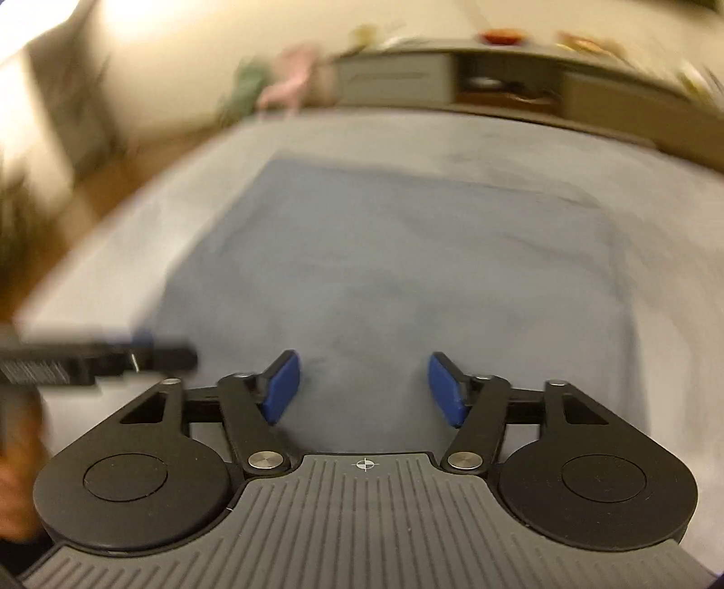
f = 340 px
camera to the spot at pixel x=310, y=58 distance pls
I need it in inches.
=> Looks like 69.7 inches.
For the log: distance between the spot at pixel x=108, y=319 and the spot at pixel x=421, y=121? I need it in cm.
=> Looks like 48.1 centimeters.
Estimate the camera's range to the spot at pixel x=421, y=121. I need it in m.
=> That's 0.457 meters.
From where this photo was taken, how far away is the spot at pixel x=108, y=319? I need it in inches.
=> Depth: 10.5 inches.
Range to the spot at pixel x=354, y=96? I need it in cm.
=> Around 153.9 centimeters.
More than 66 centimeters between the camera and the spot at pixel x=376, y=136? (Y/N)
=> N
